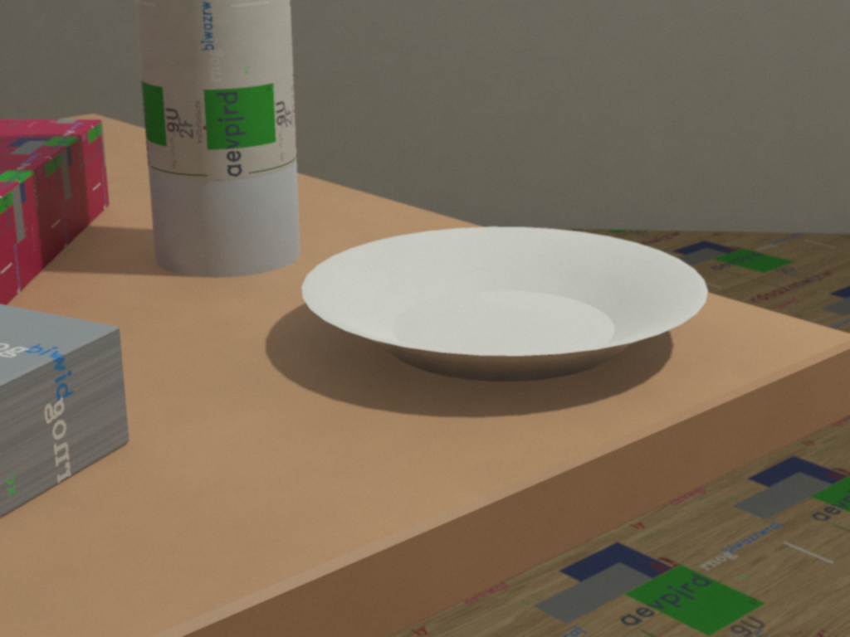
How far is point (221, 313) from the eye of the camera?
54.8 cm

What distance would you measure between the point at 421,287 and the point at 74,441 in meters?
0.17

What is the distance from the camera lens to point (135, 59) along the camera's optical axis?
3302 millimetres

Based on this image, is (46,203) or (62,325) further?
(46,203)

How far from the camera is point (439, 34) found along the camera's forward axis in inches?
126.66

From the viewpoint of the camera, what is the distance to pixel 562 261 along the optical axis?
1.845 feet

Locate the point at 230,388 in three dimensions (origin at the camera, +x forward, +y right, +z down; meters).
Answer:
(0.480, -0.063, 0.023)

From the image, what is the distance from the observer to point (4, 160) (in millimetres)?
603

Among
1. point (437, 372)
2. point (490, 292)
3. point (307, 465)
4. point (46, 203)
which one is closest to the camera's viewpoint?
point (307, 465)

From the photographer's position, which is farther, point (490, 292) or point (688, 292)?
point (490, 292)

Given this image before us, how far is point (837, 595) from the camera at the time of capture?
1.82 meters

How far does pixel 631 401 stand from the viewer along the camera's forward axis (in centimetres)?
46.6

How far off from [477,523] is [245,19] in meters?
0.24

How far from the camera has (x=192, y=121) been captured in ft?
1.86

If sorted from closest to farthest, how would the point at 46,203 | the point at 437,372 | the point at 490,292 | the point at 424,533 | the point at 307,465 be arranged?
the point at 424,533 → the point at 307,465 → the point at 437,372 → the point at 490,292 → the point at 46,203

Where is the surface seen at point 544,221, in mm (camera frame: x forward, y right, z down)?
(3336, 269, -218)

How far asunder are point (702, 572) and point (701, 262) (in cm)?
131.3

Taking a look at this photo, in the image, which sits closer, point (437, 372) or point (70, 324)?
point (70, 324)

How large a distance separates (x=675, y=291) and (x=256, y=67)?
182mm

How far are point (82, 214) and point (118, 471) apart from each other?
253 millimetres

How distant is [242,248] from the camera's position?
58.7cm

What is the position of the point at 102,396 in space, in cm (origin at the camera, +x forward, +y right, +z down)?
(42.5, -9.3, 2.3)

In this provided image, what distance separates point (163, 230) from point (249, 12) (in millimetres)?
96
